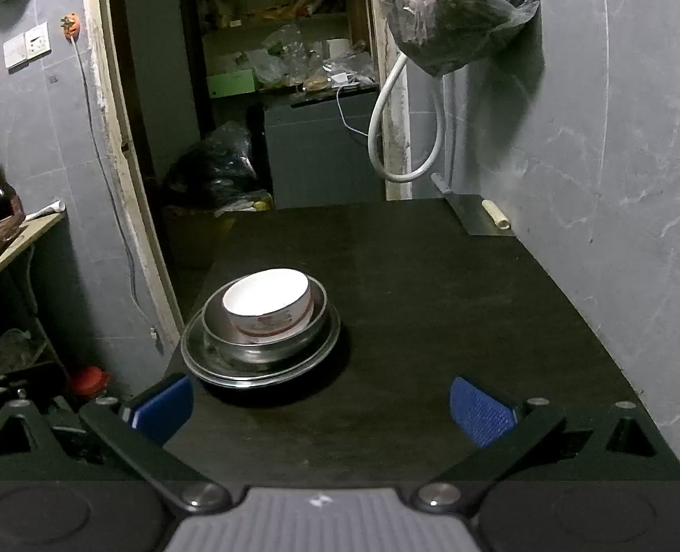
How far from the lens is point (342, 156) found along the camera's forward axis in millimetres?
1358

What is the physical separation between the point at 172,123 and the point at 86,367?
1.332 metres

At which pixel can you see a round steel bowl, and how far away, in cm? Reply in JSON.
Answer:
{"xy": [261, 337], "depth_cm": 37.1}

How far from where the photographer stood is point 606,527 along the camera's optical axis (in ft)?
0.130

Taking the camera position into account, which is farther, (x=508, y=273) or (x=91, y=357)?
(x=91, y=357)

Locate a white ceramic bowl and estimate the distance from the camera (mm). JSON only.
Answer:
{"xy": [269, 302], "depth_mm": 373}

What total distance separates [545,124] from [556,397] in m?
0.356

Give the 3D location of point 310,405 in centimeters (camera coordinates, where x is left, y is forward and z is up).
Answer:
(2.6, 35.7, -11.9)

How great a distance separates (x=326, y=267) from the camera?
574 millimetres

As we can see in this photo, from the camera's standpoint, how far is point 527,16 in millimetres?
399

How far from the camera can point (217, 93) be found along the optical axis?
1.917 metres

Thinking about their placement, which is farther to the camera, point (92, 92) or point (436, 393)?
point (92, 92)

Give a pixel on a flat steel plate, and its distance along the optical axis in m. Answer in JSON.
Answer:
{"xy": [257, 369], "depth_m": 0.367}

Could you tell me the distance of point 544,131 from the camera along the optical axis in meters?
0.475

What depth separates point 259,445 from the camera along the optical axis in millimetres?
319

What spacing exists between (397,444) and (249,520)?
289 millimetres

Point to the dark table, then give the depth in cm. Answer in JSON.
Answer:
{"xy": [453, 283], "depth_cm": 51.5}

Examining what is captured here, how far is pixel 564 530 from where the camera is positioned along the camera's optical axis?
1.62 inches

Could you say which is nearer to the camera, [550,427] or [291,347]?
[550,427]

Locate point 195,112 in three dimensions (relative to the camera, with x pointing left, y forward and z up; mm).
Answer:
(794, 2010, 914)

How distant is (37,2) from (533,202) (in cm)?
128.0
